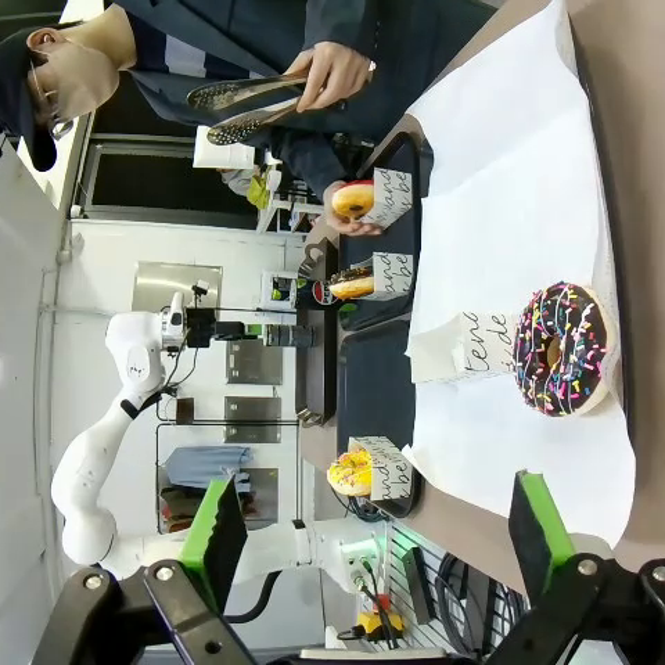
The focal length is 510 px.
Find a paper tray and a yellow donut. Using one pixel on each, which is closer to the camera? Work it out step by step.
Paper tray: pixel (377, 391), depth ≈ 70.2 cm
Yellow donut: pixel (349, 474), depth ≈ 62.9 cm
Depths: 62.9 < 70.2
Closer to the camera: yellow donut
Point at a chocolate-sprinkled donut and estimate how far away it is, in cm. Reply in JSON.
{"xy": [561, 340], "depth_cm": 30.4}
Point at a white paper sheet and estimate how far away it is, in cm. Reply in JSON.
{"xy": [516, 215], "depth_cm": 38.8}
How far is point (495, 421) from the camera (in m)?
0.416
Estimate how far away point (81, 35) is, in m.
0.536
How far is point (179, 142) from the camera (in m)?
3.790
